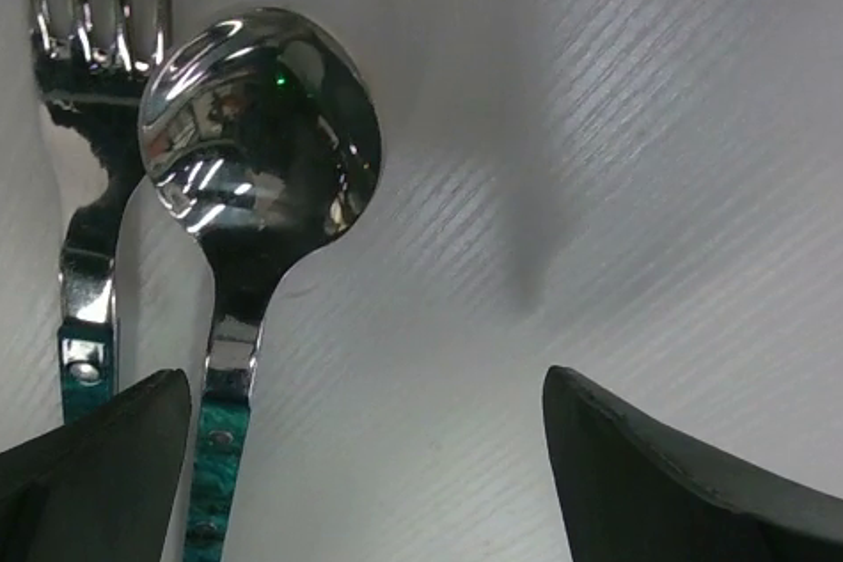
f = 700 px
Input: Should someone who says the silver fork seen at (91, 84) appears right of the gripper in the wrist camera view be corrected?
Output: yes
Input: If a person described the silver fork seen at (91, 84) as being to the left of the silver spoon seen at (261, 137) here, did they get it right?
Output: yes
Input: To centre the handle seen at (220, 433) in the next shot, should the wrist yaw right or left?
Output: left
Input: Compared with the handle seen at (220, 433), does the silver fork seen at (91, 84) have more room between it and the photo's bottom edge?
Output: yes
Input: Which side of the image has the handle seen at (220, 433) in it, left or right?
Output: left
